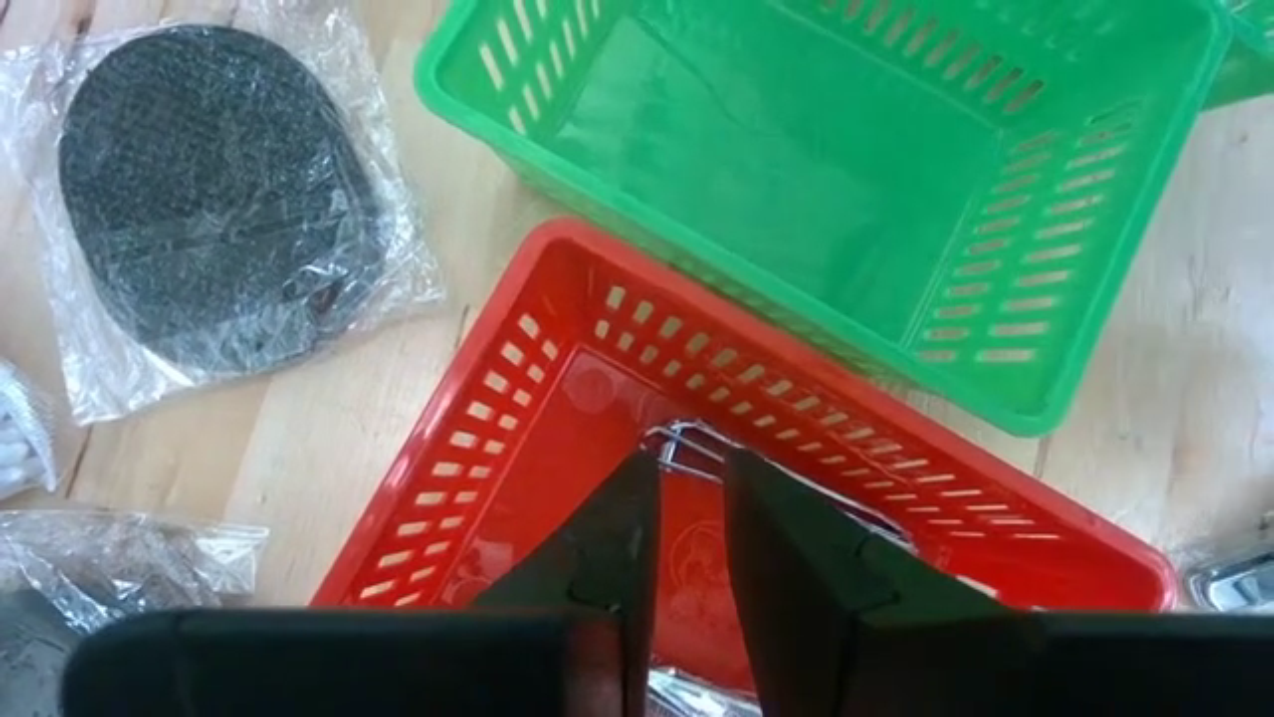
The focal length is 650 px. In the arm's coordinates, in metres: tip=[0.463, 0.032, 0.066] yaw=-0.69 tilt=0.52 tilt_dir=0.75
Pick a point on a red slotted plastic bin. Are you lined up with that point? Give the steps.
Red slotted plastic bin: pixel (608, 351)
Going straight down, the gripper lands at: (660, 475)
Error right in the image ≈ -0.015 m
Error up in the image ≈ 0.034 m
Image right, in the arm's axes = (cos(yaw), sin(yaw)) = (cos(-0.69), sin(-0.69)) = (0.771, -0.637)
Image up, in the arm's axes = (-sin(yaw), cos(yaw)) = (0.637, 0.771)
Move = error right * image right + error up * image up = -0.015 * (0.771, -0.637) + 0.034 * (0.637, 0.771) = (0.010, 0.036) m
Target = tip + move = (0.463, 0.032) + (0.010, 0.036) = (0.473, 0.068) m
Distance to move = sqrt(0.010^2 + 0.036^2) = 0.037 m
Lined up (within 0.02 m)? 0.037 >= 0.02, so no
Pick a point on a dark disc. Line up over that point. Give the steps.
Dark disc: pixel (219, 198)
Going straight down, the gripper lands at: (660, 475)
Error right in the image ≈ -0.117 m
Error up in the image ≈ 0.072 m
Image right, in the arm's axes = (cos(yaw), sin(yaw)) = (cos(-0.69), sin(-0.69)) = (0.771, -0.637)
Image up, in the arm's axes = (-sin(yaw), cos(yaw)) = (0.637, 0.771)
Move = error right * image right + error up * image up = -0.117 * (0.771, -0.637) + 0.072 * (0.637, 0.771) = (-0.044, 0.130) m
Target = tip + move = (0.463, 0.032) + (-0.044, 0.130) = (0.419, 0.162) m
Distance to move = sqrt((-0.044)^2 + 0.130^2) = 0.137 m
Lined up to begin with (within 0.02 m)? 0.137 >= 0.02, so no
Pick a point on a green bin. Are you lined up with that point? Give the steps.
Green bin: pixel (886, 160)
Going straight down, the gripper lands at: (660, 475)
Error right in the image ≈ 0.070 m
Error up in the image ≈ 0.094 m
Image right, in the arm's axes = (cos(yaw), sin(yaw)) = (cos(-0.69), sin(-0.69)) = (0.771, -0.637)
Image up, in the arm's axes = (-sin(yaw), cos(yaw)) = (0.637, 0.771)
Move = error right * image right + error up * image up = 0.070 * (0.771, -0.637) + 0.094 * (0.637, 0.771) = (0.114, 0.028) m
Target = tip + move = (0.463, 0.032) + (0.114, 0.028) = (0.577, 0.060) m
Distance to move = sqrt(0.114^2 + 0.028^2) = 0.117 m
Lined up (within 0.02 m)? 0.117 >= 0.02, so no
